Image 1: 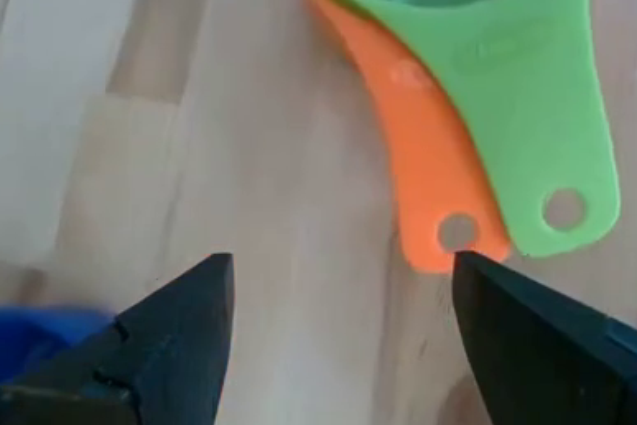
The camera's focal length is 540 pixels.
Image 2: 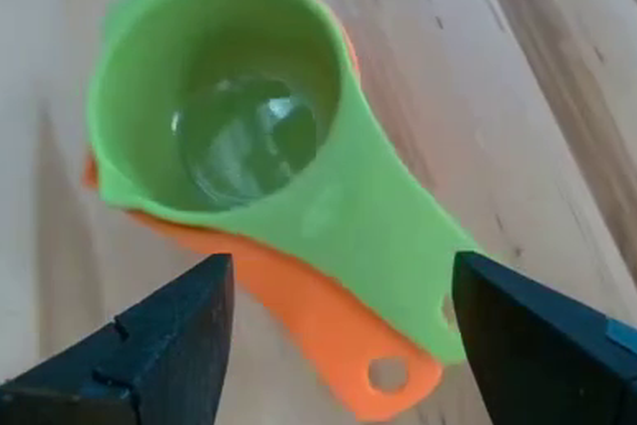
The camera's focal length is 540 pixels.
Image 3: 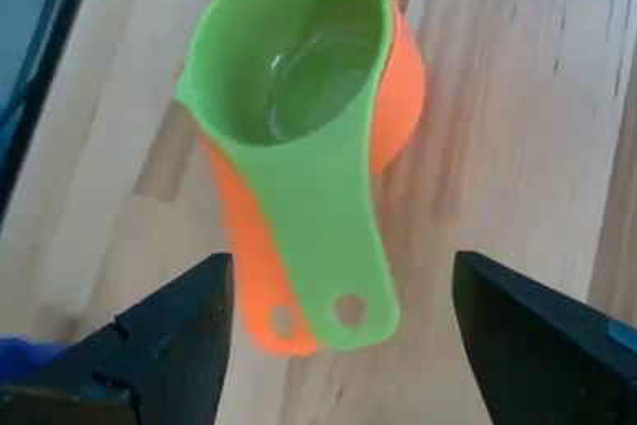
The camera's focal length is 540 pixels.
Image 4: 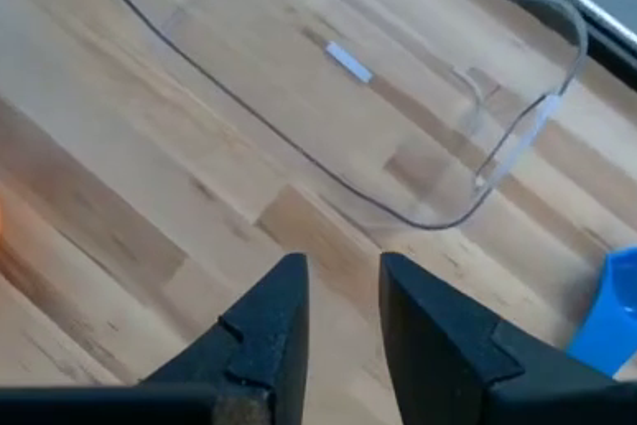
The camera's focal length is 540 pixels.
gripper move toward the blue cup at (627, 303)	Right by 0.22 m / down by 0.15 m / forward by 0.22 m
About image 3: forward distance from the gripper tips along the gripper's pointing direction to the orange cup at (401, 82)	0.09 m
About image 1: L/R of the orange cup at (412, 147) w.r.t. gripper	Right
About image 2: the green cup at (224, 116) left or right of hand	Left
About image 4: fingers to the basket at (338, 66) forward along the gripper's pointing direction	0.31 m
